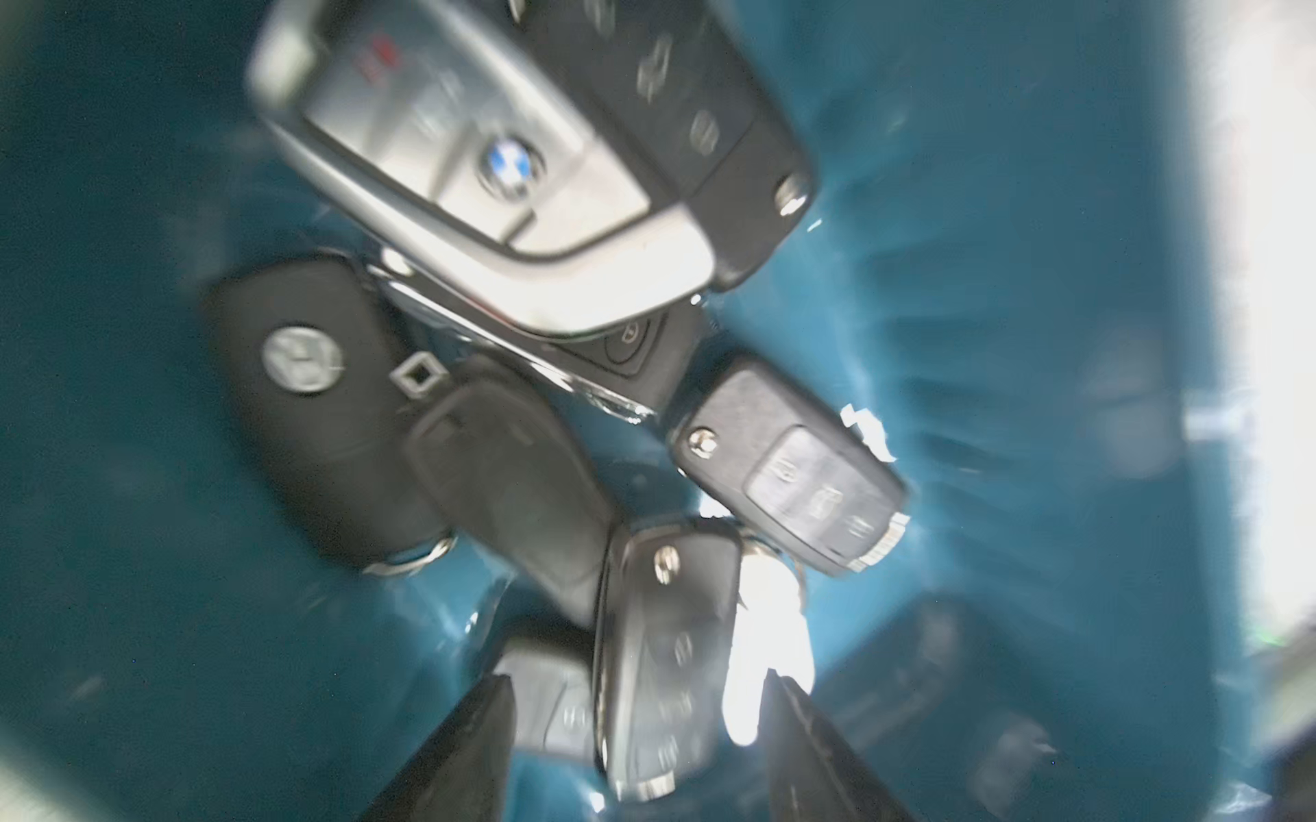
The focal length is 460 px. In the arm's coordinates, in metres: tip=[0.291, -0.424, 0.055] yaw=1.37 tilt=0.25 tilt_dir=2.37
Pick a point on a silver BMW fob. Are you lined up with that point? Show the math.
Silver BMW fob: pixel (484, 156)
Where the gripper would land: (636, 656)
Offset right in the image ≈ -0.024 m
Offset up in the image ≈ 0.094 m
Image right, in the arm's axes = (cos(yaw), sin(yaw)) = (cos(1.37), sin(1.37)) = (0.199, 0.980)
Image up, in the arm's axes = (-sin(yaw), cos(yaw)) = (-0.980, 0.199)
Move = offset right × image right + offset up × image up = -0.024 × (0.199, 0.980) + 0.094 × (-0.980, 0.199) = (-0.097, -0.005) m
Target = tip + move = (0.291, -0.424) + (-0.097, -0.005) = (0.194, -0.429) m
Length of the move = √((-0.097)² + (-0.005)²) = 0.097 m
Lined up (within 0.02 m)? 0.097 ≥ 0.02, so no
